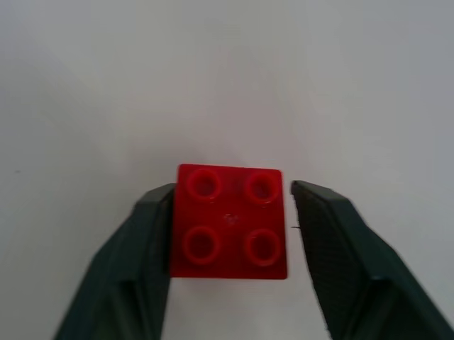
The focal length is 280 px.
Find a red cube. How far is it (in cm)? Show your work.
Location: (230, 221)
Edge pixels: (173, 220), (284, 223)
Apparent size = √((284 - 173)² + (223 - 220)²) = 111 px
Real size ≈ 3.3 cm
Depth = focal length · real size / apparent size = 280 · 3.3 / 111 = 8.3 cm
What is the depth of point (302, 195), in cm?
9.2
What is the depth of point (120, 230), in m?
0.067
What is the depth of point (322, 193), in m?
0.082
